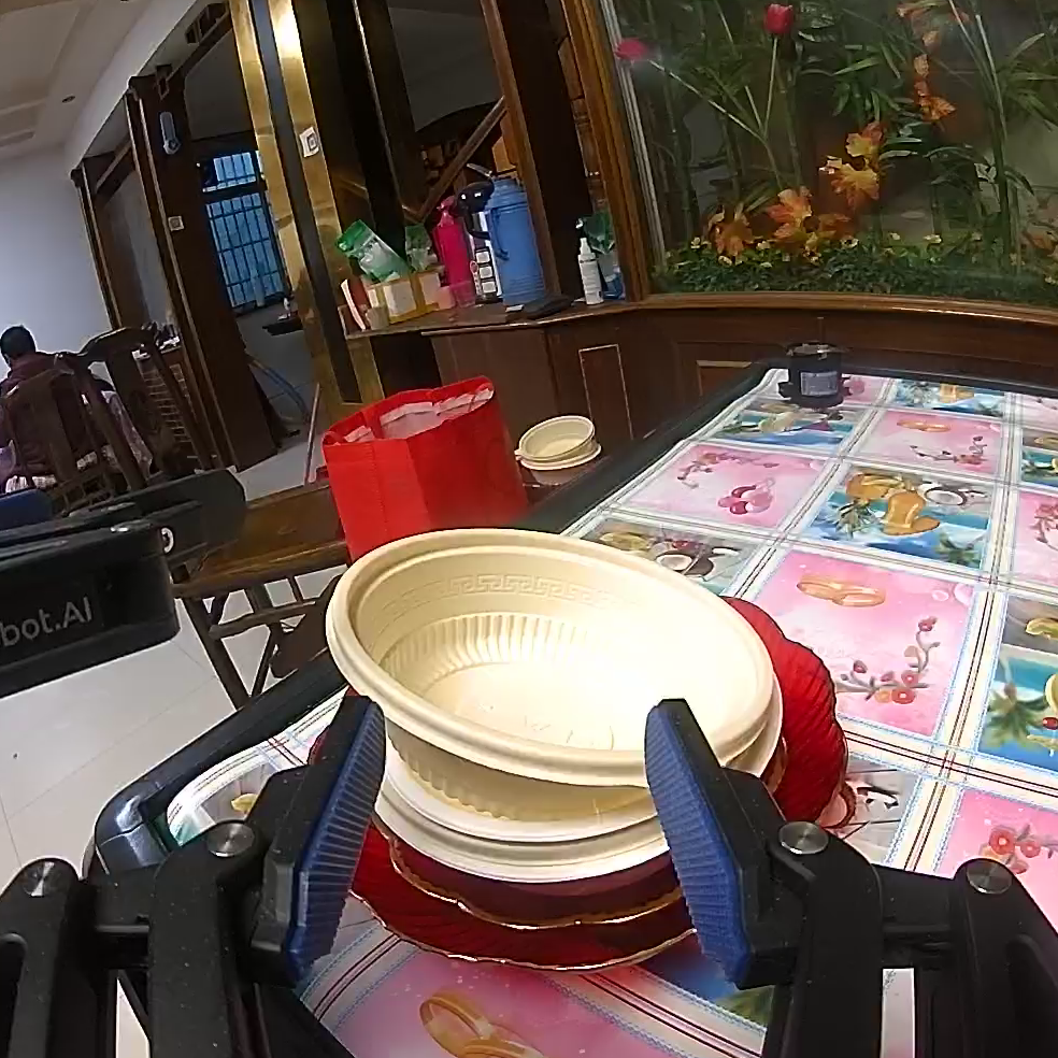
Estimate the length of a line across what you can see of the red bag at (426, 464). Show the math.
Physical size ~ 21.9 cm
Endpoints: (331, 487), (511, 444)
Size in pixels = sqrt((511 - 331)**2 + (487 - 444)**2) = 185 px
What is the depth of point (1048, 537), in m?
0.332
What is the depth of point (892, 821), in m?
0.208
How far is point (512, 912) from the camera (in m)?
0.181
